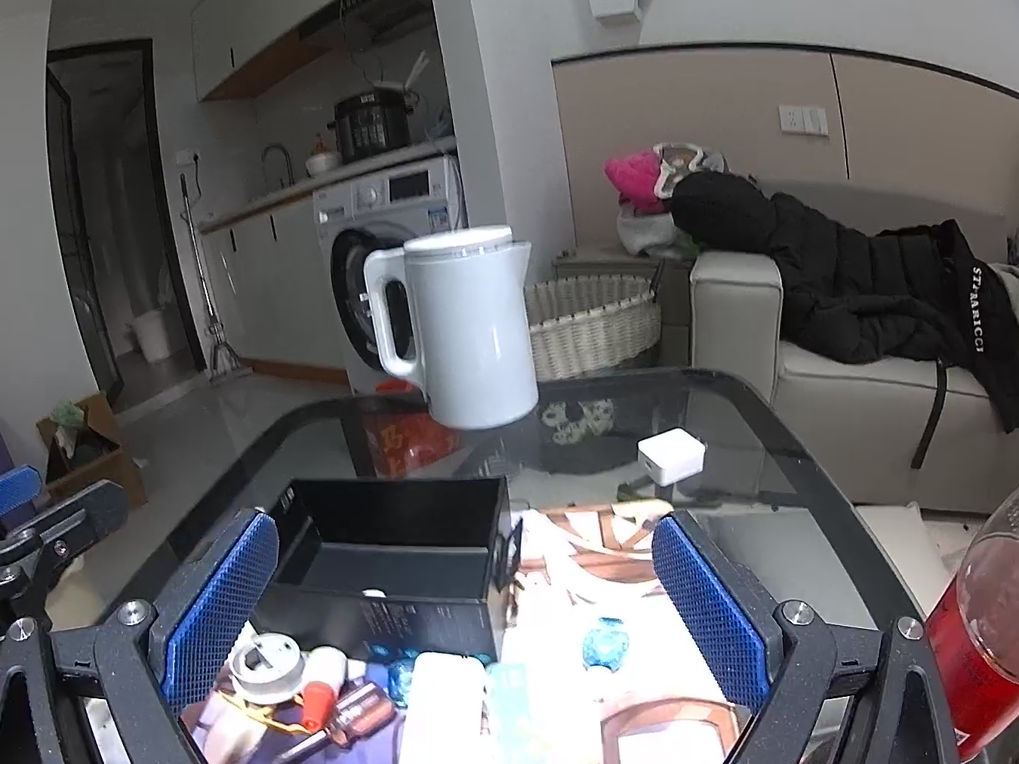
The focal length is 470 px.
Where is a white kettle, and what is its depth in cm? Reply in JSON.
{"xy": [463, 280], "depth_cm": 49.2}
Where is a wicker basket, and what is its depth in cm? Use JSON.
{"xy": [588, 321], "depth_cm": 96.3}
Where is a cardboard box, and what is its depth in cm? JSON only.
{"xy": [114, 468], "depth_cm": 115.2}
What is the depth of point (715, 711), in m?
0.18
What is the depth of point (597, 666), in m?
0.23
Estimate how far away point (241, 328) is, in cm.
230.5
